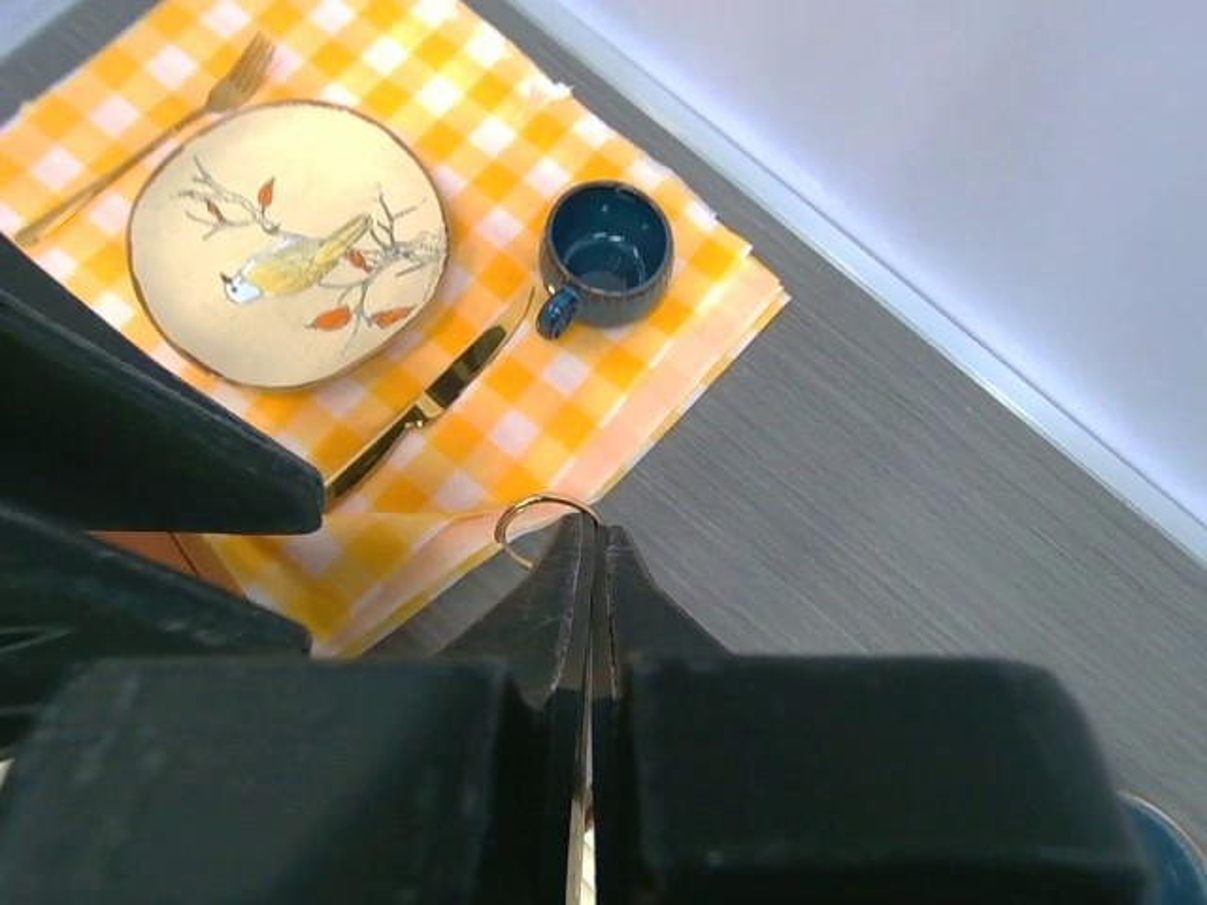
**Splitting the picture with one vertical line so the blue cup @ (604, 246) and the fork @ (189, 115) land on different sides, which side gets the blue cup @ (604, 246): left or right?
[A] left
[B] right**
B

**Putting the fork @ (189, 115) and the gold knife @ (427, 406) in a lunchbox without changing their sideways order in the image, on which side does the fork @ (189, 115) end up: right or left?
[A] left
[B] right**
A

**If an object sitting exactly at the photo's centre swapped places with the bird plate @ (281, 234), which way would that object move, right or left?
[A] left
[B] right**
A

